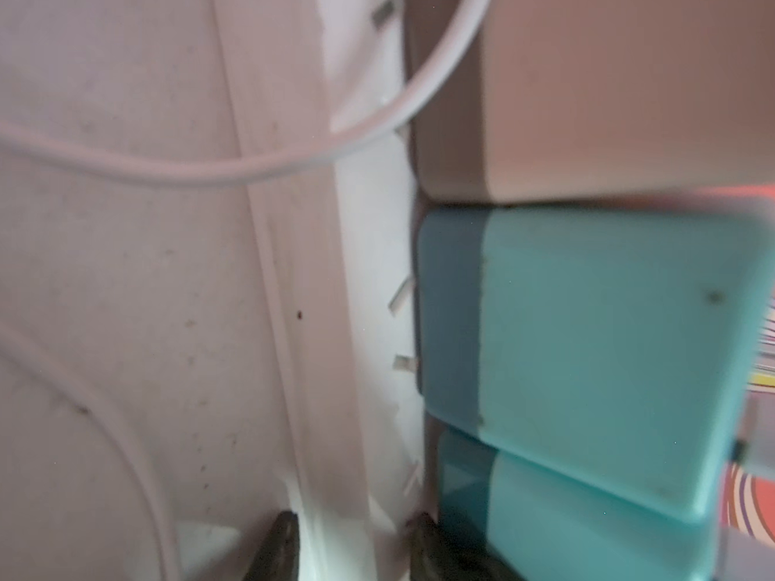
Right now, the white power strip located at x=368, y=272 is 6 centimetres from the gripper tips.
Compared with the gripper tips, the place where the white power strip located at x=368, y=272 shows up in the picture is higher.
